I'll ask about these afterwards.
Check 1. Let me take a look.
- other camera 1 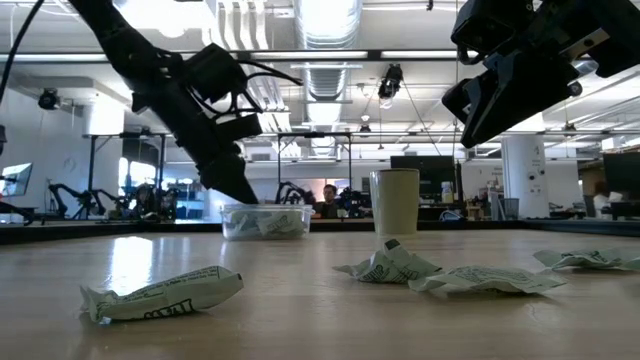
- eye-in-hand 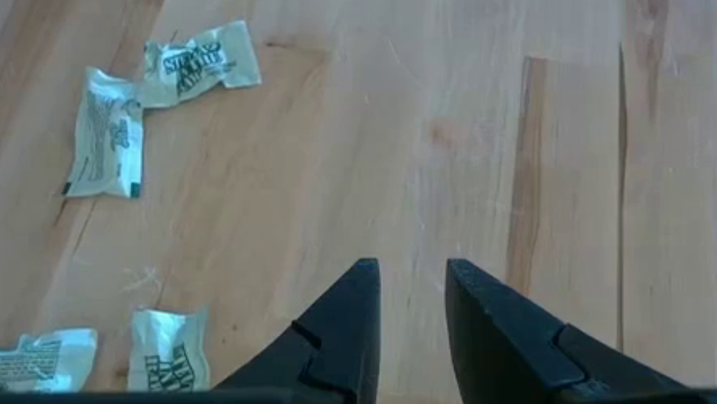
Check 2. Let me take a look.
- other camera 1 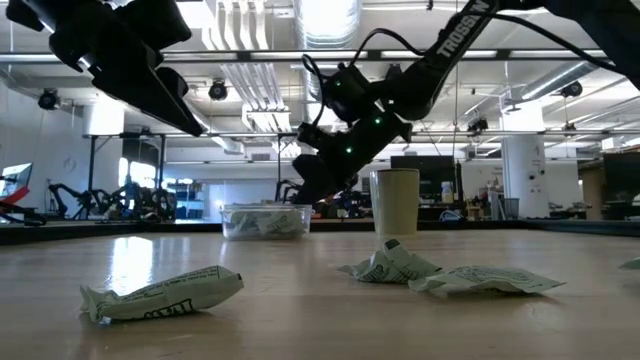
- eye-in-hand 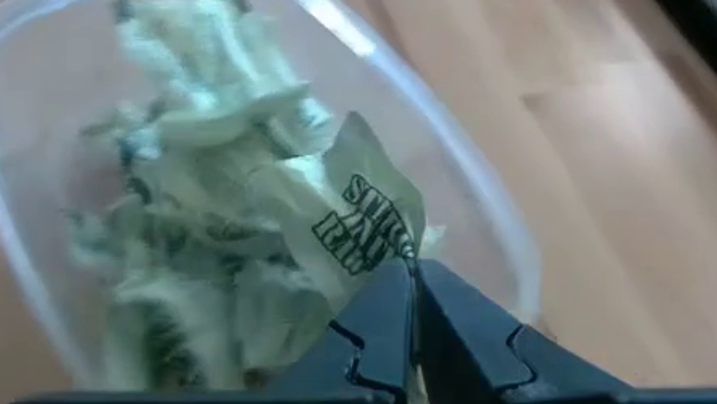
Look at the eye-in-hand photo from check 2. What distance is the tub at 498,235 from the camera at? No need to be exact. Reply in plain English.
17 centimeters or so.

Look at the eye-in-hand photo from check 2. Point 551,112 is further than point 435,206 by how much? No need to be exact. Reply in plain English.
3 centimeters, approximately.

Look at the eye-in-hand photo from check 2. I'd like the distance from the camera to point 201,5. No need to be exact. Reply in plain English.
About 14 centimeters.

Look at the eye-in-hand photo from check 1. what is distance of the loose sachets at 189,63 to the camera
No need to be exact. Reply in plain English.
It's about 24 centimeters away.

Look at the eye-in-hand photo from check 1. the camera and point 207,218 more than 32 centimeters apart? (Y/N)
N.

